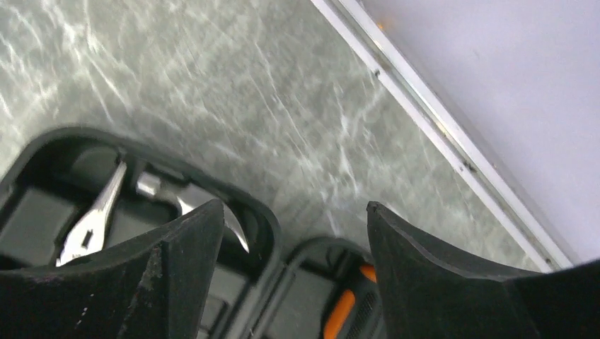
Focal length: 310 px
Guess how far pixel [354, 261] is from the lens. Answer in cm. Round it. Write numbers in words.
twenty-one centimetres
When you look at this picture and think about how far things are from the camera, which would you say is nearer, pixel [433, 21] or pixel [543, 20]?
pixel [543, 20]
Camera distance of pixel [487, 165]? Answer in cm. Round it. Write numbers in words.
twenty-five centimetres
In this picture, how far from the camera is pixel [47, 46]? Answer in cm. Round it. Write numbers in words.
seventeen centimetres
